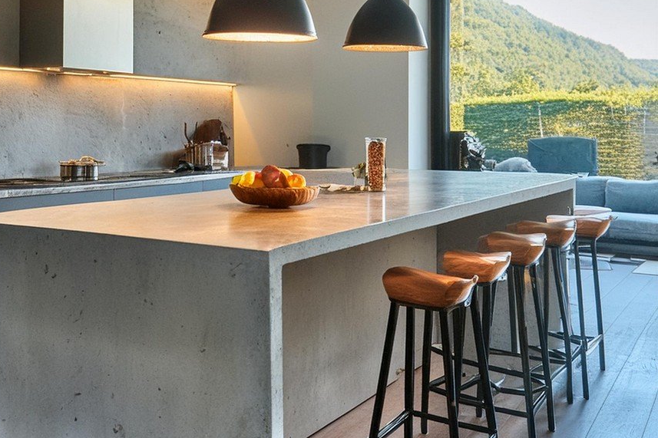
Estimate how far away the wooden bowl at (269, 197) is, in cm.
265.2
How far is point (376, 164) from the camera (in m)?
3.271
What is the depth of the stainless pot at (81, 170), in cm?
488.7
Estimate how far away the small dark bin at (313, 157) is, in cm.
678.5
